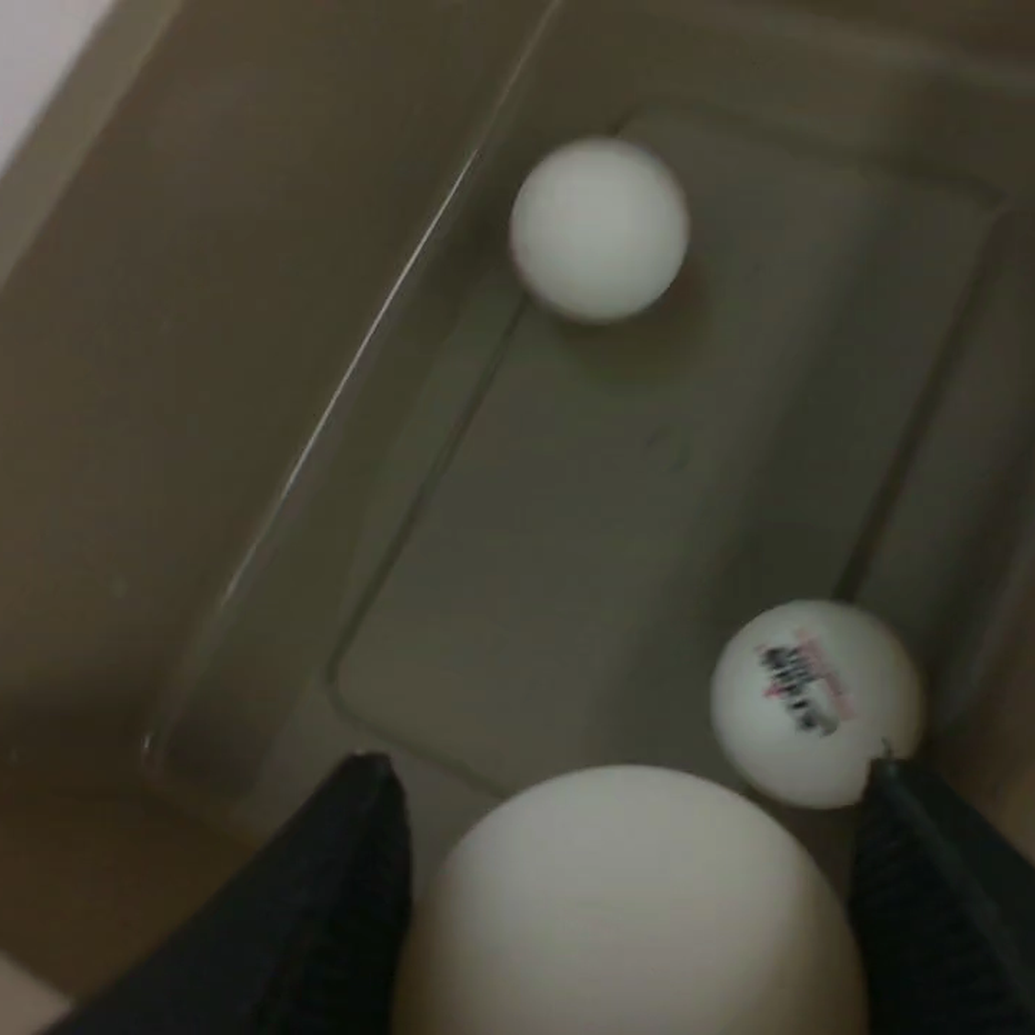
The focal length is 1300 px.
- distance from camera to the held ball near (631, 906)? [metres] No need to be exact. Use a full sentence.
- The held ball near (631, 906) lies at roughly 0.11 m from the camera.
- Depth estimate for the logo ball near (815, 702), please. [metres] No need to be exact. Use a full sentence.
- The distance from the camera to the logo ball near (815, 702) comes out to 0.26 m.
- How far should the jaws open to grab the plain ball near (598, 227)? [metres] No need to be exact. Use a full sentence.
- The true width of the plain ball near (598, 227) is 0.04 m.
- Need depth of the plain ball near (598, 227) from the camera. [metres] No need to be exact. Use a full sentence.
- The distance between the lens and the plain ball near (598, 227) is 0.29 m.
